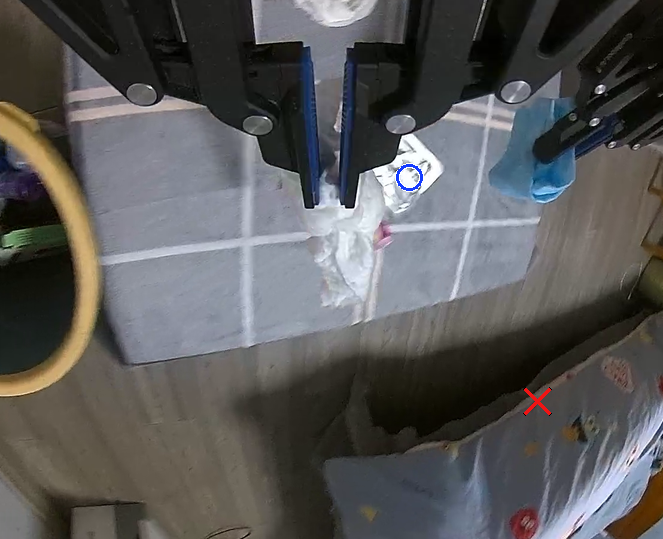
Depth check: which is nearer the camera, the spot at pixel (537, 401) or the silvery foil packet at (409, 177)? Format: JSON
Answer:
{"value": "silvery foil packet at (409, 177)"}
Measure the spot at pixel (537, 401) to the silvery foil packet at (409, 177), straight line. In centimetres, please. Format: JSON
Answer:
{"value_cm": 75.5}
